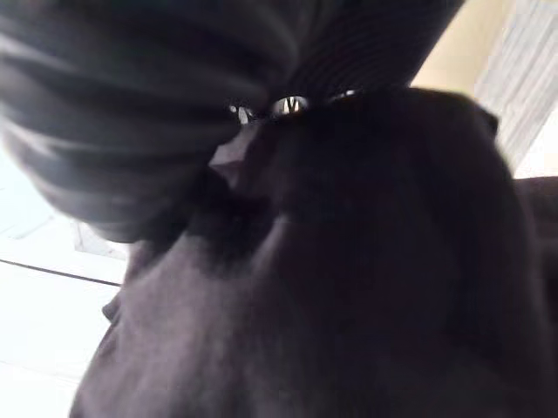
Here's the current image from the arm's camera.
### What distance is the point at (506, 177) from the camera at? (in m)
That's 0.078 metres.

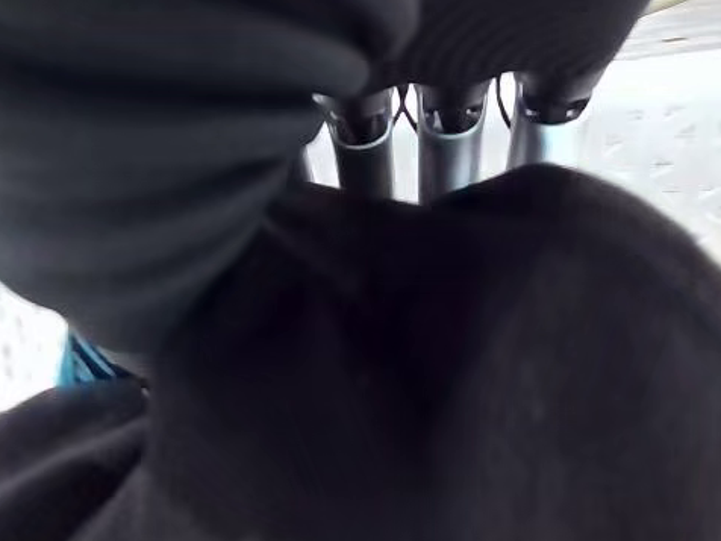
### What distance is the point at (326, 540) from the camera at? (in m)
That's 0.071 metres.

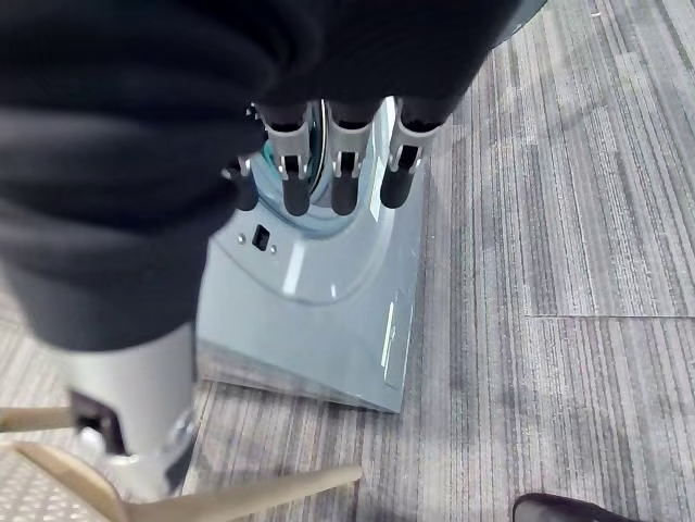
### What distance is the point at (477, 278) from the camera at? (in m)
That's 0.613 metres.

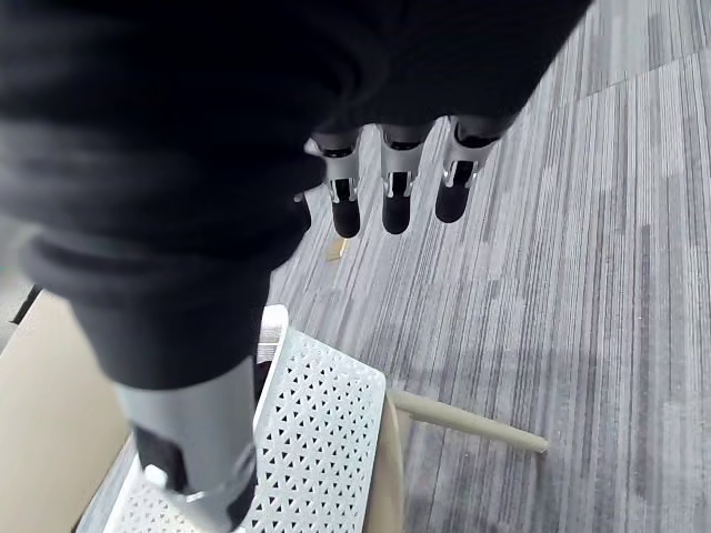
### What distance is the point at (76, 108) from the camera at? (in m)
That's 0.043 metres.

